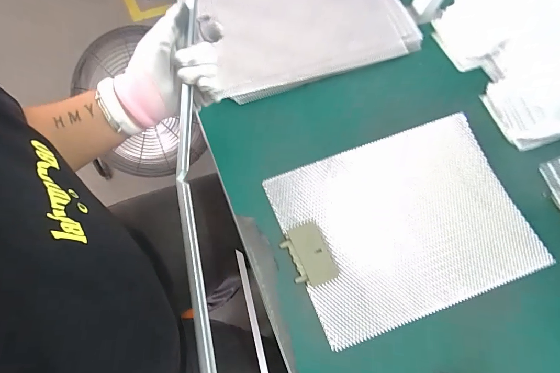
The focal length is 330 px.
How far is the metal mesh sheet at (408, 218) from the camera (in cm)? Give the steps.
Endpoints: (296, 268), (502, 185)
Actual size ≈ 31.6 cm
Size in pixels = √((502 − 296)² + (268 − 185)²) = 222 px
Distance from the camera = focal length × actual size ÷ size in pixels = 330 × 31.6 ÷ 222 = 47.0 cm
